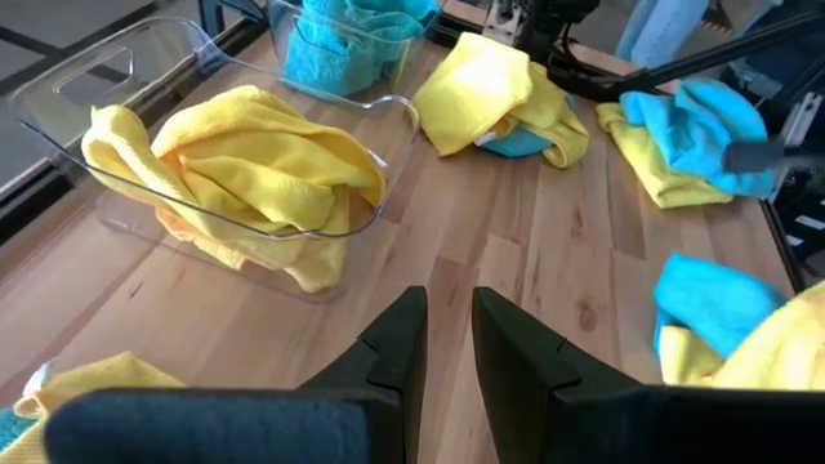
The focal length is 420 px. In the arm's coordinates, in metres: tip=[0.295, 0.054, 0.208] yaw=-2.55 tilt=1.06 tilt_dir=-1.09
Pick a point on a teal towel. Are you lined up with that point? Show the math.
Teal towel: at (717, 302)
Spot straight below the gripper: below the image
Gap right in the image ≈ 0.280 m
Gap up in the image ≈ 0.129 m
Image right, in the arm's axes = (cos(yaw), sin(yaw)) = (cos(-2.55), sin(-2.55)) = (-0.830, -0.558)
Image up, in the arm's axes = (-sin(yaw), cos(yaw)) = (0.558, -0.830)
Move = gap right * image right + gap up * image up = 0.280 * (-0.830, -0.558) + 0.129 * (0.558, -0.830) = (-0.160, -0.263) m
Target = tip + move = (0.295, 0.054) + (-0.160, -0.263) = (0.135, -0.209) m
Length of the move = sqrt((-0.160)^2 + (-0.263)^2) = 0.308 m
Lined up (within 0.02 m)? 0.308 >= 0.02, so no
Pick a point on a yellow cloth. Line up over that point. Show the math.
Yellow cloth: at (264, 168)
Spot straight below the gripper: below the image
Gap right in the image ≈ -0.102 m
Gap up in the image ≈ 0.187 m
Image right, in the arm's axes = (cos(yaw), sin(yaw)) = (cos(-2.55), sin(-2.55)) = (-0.830, -0.558)
Image up, in the arm's axes = (-sin(yaw), cos(yaw)) = (0.558, -0.830)
Move = gap right * image right + gap up * image up = -0.102 * (-0.830, -0.558) + 0.187 * (0.558, -0.830) = (0.189, -0.098) m
Target = tip + move = (0.295, 0.054) + (0.189, -0.098) = (0.484, -0.044) m
Length of the move = sqrt(0.189^2 + (-0.098)^2) = 0.213 m
Lined up before moving (within 0.02 m)? 0.213 >= 0.02, so no
